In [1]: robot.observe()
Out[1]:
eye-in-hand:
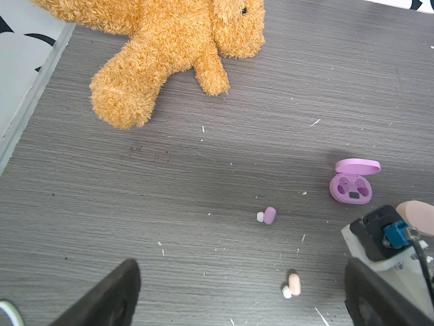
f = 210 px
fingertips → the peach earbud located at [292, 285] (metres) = 0.205
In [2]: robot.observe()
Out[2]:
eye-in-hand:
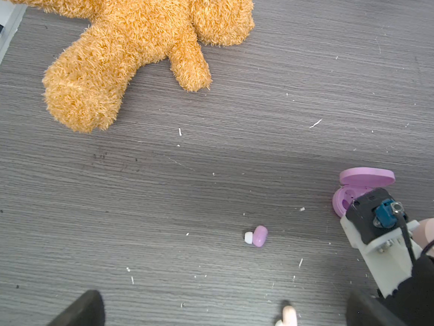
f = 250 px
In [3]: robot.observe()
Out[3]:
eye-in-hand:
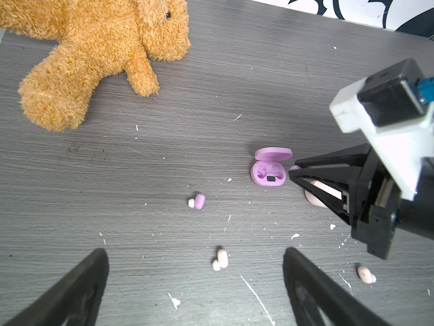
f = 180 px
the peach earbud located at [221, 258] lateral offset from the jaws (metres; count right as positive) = +0.042
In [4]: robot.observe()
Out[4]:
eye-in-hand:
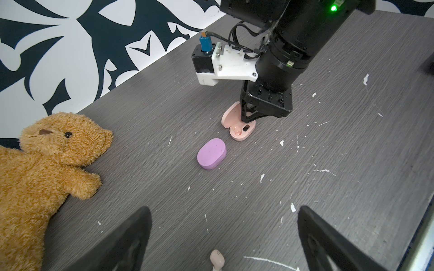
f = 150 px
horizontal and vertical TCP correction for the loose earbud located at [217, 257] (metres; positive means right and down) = [-0.006, +0.157]
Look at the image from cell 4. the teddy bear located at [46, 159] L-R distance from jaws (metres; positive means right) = -0.341
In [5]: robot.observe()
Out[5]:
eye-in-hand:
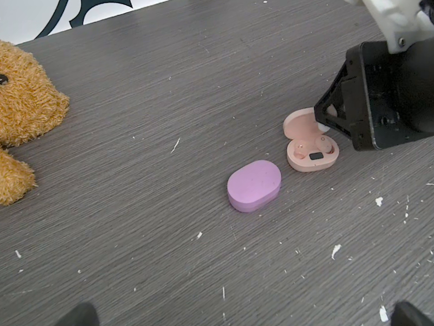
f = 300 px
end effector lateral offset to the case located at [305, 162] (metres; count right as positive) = +0.076
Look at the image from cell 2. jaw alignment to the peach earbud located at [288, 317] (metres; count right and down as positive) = [+0.069, +0.159]
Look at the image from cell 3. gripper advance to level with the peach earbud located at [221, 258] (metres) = 0.108
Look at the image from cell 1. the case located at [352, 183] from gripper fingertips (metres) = 0.273
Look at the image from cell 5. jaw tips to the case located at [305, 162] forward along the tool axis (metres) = 0.231
